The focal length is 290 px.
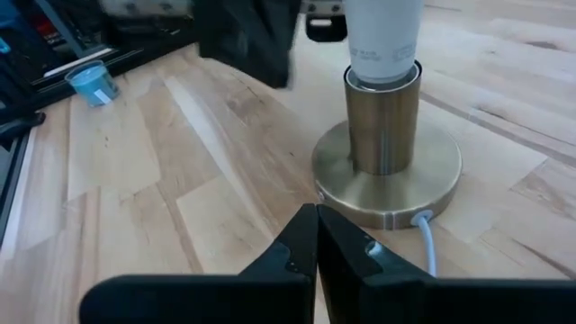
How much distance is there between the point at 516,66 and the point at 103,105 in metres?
0.466

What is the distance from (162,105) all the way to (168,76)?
0.079 m

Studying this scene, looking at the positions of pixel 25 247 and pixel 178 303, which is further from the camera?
pixel 25 247

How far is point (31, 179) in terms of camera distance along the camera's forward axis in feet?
0.973

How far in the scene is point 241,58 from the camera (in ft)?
0.556

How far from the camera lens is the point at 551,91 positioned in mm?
227

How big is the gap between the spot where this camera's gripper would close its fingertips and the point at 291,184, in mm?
108

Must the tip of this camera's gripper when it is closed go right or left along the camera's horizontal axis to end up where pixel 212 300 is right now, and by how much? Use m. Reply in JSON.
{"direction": "left", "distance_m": 0.020}

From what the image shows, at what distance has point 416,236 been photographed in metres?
0.168

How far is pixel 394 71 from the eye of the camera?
0.463ft

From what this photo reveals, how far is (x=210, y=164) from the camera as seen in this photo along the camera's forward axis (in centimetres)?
25.3

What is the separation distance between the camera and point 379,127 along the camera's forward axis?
0.162m

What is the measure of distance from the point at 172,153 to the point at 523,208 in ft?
0.885

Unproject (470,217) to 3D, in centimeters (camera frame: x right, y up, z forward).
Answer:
(10.4, -3.0, 16.9)

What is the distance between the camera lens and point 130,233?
8.49 inches

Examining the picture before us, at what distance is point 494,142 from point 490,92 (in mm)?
63

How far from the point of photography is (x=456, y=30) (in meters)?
0.328

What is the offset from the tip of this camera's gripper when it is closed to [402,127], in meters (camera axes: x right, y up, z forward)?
(0.051, 0.039, 0.052)

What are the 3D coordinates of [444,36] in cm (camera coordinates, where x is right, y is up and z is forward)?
(17.1, 14.3, 32.4)

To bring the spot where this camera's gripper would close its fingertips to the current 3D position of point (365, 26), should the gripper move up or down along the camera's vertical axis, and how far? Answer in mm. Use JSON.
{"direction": "up", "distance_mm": 80}

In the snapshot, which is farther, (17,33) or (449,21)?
(17,33)

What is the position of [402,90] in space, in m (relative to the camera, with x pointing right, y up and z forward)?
(0.056, 0.037, 0.145)

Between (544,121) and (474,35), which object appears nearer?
(544,121)

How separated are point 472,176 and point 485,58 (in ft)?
0.517

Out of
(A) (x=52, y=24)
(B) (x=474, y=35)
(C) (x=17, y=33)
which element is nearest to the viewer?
(B) (x=474, y=35)

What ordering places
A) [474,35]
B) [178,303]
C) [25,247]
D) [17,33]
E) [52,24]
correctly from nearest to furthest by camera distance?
1. [178,303]
2. [25,247]
3. [474,35]
4. [17,33]
5. [52,24]

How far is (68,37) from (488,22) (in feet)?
7.017
